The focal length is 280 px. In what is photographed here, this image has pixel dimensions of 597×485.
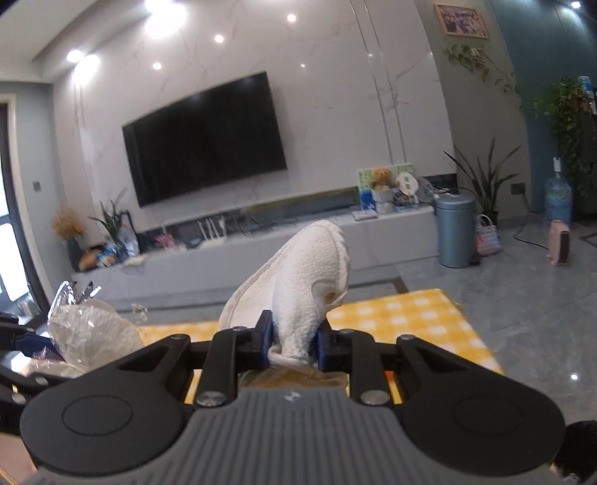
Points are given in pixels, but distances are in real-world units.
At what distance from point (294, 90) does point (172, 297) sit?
169.7 cm

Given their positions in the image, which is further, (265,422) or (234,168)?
(234,168)

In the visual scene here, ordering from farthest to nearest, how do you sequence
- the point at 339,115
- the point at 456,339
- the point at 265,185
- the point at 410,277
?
1. the point at 265,185
2. the point at 339,115
3. the point at 410,277
4. the point at 456,339

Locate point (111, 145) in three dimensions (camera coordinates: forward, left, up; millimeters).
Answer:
(1881, 1570, 900)

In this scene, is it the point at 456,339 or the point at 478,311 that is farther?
the point at 478,311

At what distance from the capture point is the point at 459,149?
5.424 feet

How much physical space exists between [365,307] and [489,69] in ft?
7.104

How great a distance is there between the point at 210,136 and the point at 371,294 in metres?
1.421

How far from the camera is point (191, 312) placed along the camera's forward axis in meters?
1.650

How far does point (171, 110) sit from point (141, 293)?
142.5 centimetres

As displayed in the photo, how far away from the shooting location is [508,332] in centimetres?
84.4

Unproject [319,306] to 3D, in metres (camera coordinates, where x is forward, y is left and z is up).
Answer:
(0.124, -0.011, -0.025)

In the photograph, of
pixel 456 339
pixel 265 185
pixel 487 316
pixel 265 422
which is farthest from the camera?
pixel 265 185

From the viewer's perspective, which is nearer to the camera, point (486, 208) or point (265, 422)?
point (265, 422)

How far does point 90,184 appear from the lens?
2007 mm

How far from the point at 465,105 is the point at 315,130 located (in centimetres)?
113.9

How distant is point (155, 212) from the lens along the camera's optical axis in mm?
2036

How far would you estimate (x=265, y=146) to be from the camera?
5.581ft

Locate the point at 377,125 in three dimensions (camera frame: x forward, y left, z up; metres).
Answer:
(1.680, -0.549, 0.836)

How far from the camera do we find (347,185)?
183.6 centimetres

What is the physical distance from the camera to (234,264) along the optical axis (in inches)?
71.92

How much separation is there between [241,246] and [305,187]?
23.06 inches

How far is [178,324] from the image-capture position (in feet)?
5.018
